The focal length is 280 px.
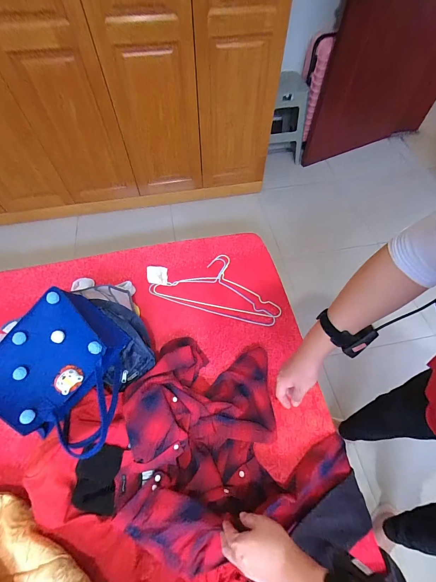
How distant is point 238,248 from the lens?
1.06m

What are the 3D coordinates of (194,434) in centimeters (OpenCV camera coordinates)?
(-6.0, 36.4, 70.3)

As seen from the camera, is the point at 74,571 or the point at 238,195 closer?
the point at 74,571

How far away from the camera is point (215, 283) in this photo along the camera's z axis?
3.260ft

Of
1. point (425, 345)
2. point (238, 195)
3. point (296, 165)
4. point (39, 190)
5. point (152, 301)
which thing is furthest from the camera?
point (296, 165)

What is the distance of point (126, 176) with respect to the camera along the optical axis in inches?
67.02

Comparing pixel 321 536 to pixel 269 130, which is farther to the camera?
pixel 269 130

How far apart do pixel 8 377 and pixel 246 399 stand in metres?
0.57

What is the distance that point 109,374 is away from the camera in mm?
741

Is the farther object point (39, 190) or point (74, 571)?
point (39, 190)

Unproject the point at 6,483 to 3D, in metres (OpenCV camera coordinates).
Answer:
(-0.533, 0.485, 0.697)

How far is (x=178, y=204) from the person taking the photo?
6.475 ft

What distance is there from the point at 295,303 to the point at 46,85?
5.117 feet

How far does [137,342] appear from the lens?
726 mm

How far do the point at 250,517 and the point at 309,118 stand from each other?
248.8 centimetres

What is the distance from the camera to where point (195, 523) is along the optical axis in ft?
1.73

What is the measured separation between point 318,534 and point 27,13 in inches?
71.29

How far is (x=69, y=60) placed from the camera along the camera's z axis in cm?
113.4

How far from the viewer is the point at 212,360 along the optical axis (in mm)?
852

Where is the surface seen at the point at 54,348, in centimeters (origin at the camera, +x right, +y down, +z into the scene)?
(-38.9, 13.7, 65.9)

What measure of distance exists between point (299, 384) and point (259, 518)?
0.23m

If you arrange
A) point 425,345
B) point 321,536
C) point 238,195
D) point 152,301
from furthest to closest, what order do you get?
point 238,195 → point 425,345 → point 152,301 → point 321,536

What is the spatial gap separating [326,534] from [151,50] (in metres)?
1.85
